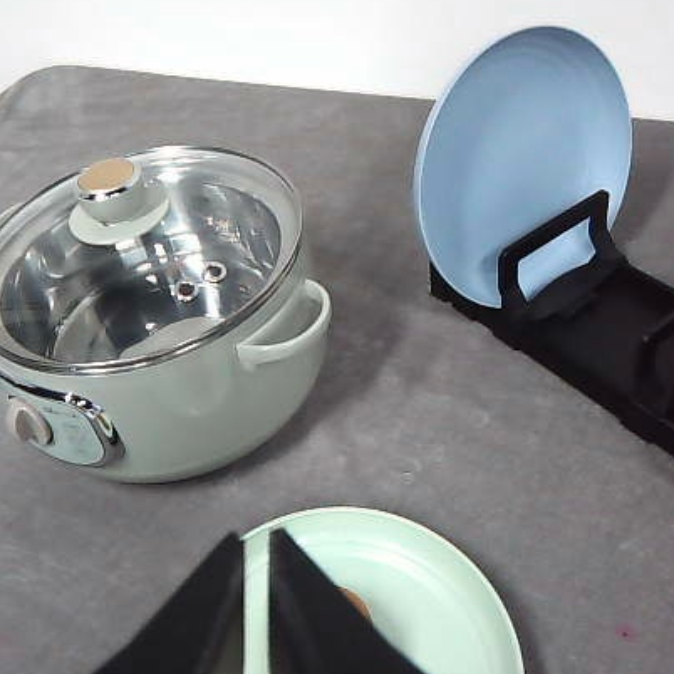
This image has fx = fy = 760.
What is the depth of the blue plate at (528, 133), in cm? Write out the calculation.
Physical size ≈ 18.9 cm
Edge pixels: (421, 230), (619, 83)
Size in the image = √((619 − 421)² + (230 − 83)²) = 247 px
Depth = focal length × physical size ÷ size in the image = 760 × 18.9 ÷ 247 = 58.2 cm
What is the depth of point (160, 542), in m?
0.524
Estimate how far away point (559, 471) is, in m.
0.504
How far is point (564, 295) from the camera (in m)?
0.584
